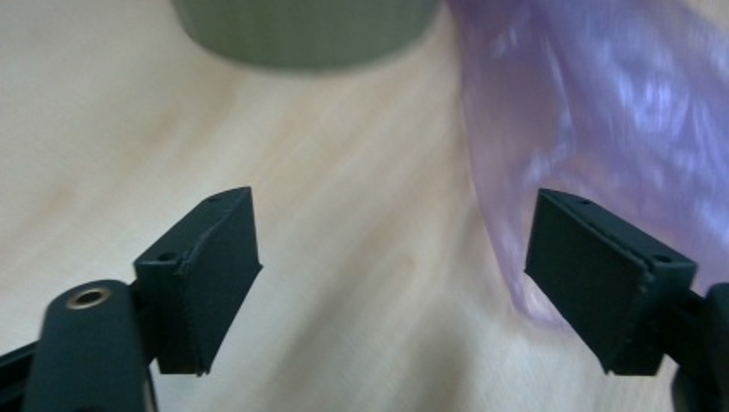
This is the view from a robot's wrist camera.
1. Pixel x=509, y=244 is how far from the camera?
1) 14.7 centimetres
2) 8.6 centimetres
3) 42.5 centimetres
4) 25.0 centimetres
1
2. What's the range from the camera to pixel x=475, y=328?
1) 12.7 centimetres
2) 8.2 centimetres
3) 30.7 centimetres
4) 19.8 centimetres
1
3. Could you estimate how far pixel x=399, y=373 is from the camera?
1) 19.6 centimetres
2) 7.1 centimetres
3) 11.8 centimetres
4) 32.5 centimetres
3
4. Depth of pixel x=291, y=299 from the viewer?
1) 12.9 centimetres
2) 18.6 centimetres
1
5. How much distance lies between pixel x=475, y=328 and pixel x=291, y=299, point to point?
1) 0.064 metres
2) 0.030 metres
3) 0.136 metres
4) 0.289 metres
1
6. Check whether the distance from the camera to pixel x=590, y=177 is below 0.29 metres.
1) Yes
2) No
1
